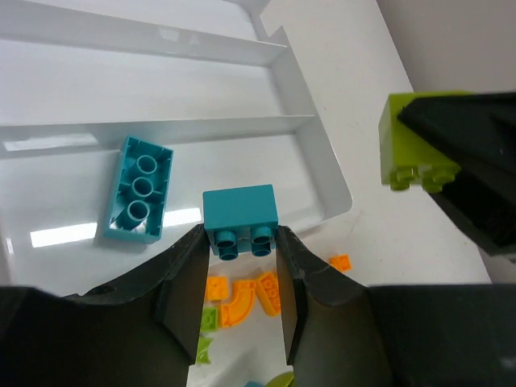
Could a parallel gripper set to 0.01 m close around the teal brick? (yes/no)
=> no
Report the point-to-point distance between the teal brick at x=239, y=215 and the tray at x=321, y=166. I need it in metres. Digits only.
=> 0.204
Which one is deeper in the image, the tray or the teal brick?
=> tray
